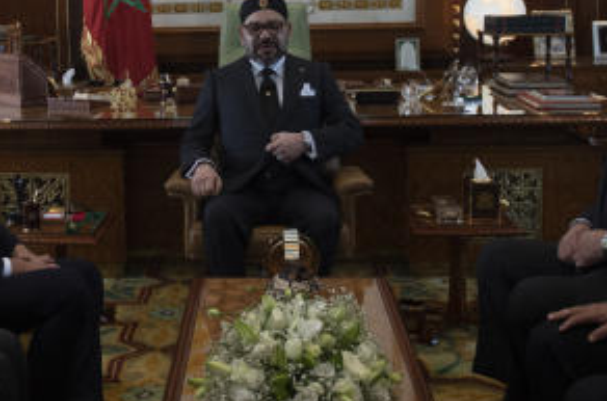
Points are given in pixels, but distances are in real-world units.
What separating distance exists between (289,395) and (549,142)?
2998mm

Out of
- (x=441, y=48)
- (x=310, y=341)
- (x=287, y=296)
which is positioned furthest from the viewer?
(x=441, y=48)

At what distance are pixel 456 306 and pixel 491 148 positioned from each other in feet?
3.07

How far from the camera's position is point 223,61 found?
18.4ft

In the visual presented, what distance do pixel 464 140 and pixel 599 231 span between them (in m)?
1.79

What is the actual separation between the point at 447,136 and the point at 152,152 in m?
1.51

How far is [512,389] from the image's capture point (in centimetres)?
310

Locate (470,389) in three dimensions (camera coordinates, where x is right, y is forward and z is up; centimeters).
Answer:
(59, 360, -67)

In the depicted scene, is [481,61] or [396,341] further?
[481,61]

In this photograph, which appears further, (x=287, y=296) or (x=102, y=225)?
(x=102, y=225)

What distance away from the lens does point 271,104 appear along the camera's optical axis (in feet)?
14.0

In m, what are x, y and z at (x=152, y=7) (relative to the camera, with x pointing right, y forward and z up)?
(-1.06, 6.62, 1.36)

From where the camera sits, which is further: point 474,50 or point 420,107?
point 474,50

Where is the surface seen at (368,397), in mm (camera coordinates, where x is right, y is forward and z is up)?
(137, 2175, -426)

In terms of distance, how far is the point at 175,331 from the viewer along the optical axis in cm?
412

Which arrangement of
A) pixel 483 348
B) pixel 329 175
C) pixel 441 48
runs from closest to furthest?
pixel 483 348 → pixel 329 175 → pixel 441 48

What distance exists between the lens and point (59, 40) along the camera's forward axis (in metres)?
6.85

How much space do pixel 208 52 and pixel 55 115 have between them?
233cm

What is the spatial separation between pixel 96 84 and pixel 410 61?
203 centimetres

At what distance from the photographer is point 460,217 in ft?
12.8

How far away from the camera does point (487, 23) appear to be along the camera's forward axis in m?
4.99

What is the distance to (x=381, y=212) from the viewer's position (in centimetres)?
513

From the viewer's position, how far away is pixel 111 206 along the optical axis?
15.6 ft
